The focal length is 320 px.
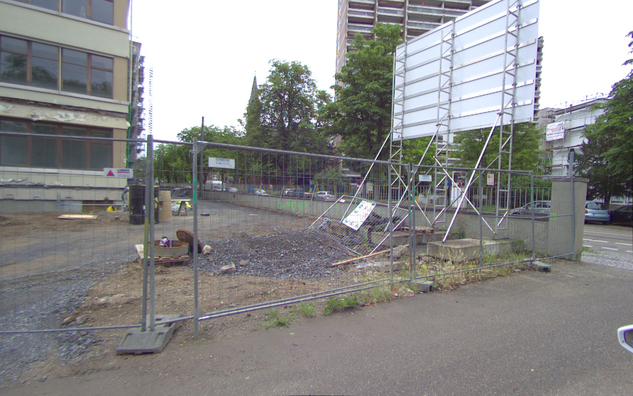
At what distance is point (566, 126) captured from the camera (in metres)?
37.7

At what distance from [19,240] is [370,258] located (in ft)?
29.8

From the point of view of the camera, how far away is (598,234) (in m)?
14.4

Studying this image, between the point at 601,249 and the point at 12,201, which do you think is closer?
the point at 601,249

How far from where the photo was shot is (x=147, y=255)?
624 centimetres

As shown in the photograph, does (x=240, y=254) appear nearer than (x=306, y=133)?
Yes

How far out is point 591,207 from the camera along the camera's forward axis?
73.4 feet

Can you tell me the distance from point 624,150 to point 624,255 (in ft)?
58.2

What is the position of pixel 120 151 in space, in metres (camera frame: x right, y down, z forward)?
(-12.24, -2.87, 19.99)

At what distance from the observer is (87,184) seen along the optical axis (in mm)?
19168

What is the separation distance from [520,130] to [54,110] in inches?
1444

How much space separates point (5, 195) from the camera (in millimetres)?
17337

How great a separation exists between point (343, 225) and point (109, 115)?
56.6 feet

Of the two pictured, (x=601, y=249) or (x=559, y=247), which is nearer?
(x=559, y=247)

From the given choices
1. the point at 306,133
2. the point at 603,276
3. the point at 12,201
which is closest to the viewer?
the point at 603,276

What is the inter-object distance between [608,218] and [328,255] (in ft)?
83.4

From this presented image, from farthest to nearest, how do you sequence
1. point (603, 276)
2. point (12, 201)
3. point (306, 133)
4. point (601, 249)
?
point (306, 133) → point (12, 201) → point (601, 249) → point (603, 276)

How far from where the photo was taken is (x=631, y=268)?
7220mm

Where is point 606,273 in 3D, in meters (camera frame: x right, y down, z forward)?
(5.82, 1.41, 6.57)

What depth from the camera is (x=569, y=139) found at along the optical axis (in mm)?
37577

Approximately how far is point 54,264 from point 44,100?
54.9ft

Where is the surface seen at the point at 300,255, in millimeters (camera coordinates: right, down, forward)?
(-399, 1144, 7024)

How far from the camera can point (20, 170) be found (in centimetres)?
1756
